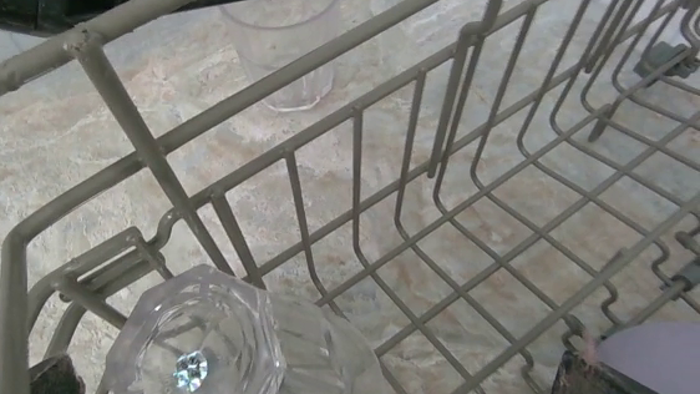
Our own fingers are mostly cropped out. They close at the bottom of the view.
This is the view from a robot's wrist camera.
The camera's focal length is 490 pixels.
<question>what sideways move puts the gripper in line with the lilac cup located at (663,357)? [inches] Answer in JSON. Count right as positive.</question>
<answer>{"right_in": 5.5}</answer>
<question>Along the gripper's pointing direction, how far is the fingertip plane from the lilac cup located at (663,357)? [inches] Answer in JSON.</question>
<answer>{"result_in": 3.1}</answer>
